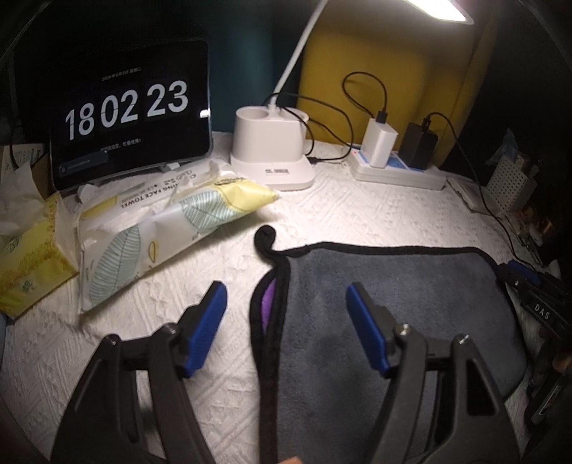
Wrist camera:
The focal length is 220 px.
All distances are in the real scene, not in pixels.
* **point-to-point distance the spot at pixel column 233, row 332–the spot at pixel column 399, row 87:** 370 millimetres
* **depth to the spot at pixel column 399, row 87:** 245 millimetres
* **lens-to-spot at pixel column 248, row 336 distance:** 136 millimetres
* **the spot at pixel column 138, row 283 depth estimate:** 145 millimetres
* **the spot at pixel column 152, row 136 depth (from camera):** 219 millimetres
* **the spot at pixel column 233, row 332 or the spot at pixel column 312, row 67 in front:** the spot at pixel column 233, row 332
* **the spot at pixel column 371, row 82 depth (from camera):** 250 millimetres
